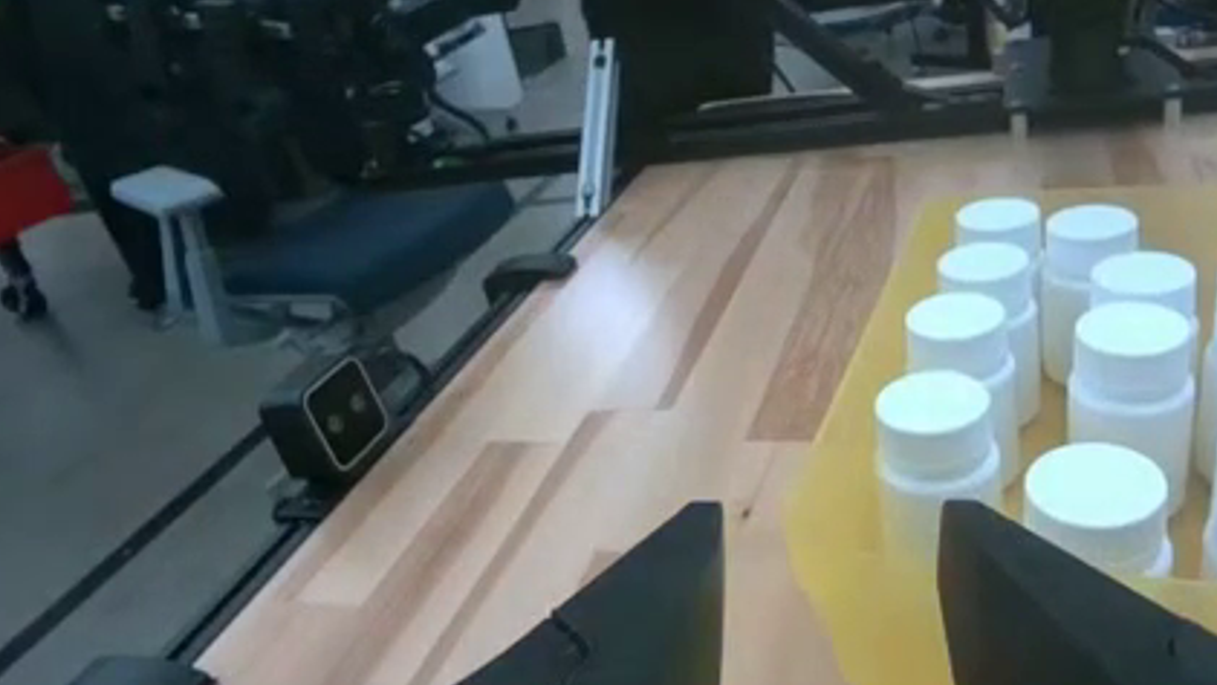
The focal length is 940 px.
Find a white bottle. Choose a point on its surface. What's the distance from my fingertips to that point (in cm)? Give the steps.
Where the fingertips would meet: at (835, 536), depth ≈ 10.9 cm
White bottle: at (1128, 385), depth ≈ 30.2 cm
Forward = object depth − fingertip depth = 30.2 − 10.9 = 19.3 cm
Right of the fingertips ≈ 11.3 cm
Down from the fingertips ≈ -1.5 cm
Distance = √(forward² + right² + down²) = √(19.3² + 11.3² + (-1.5)²) = 22.4 cm
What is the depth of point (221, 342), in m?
1.658
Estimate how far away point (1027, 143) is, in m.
0.688
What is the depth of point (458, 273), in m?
1.901
